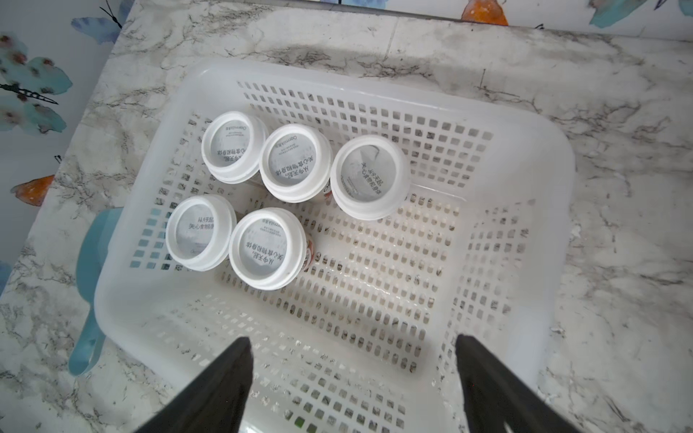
the blue scoop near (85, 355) left-right offset from the jaws = Left by 32 centimetres
fingertips to the basket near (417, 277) along approach axis = 14 centimetres
fingertip plane to the yogurt cup near (369, 176) = 14 centimetres
the yogurt cup near (369, 176) lateral side relative to the gripper = Right
TCP to the blue scoop along tool axis = 13 centimetres
